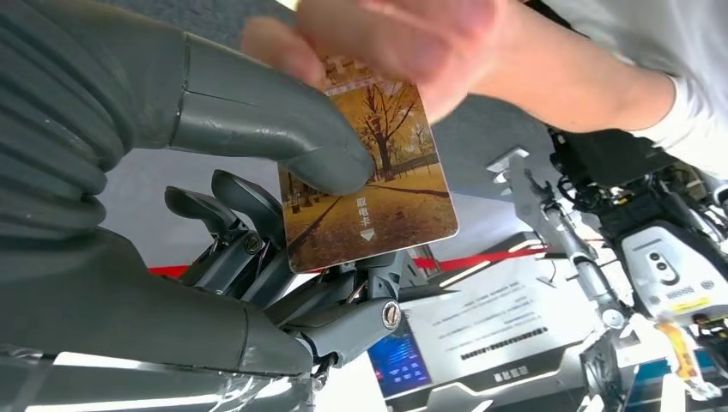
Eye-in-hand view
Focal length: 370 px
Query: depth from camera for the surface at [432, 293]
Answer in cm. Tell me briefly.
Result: The camera is 123 cm from the surface at [432, 293].
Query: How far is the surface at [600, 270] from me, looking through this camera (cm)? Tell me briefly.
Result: Close to 177 cm.
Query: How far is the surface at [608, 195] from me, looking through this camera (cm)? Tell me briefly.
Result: It's about 166 cm away.
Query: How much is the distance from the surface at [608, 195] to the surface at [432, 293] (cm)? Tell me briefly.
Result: My estimate is 104 cm.
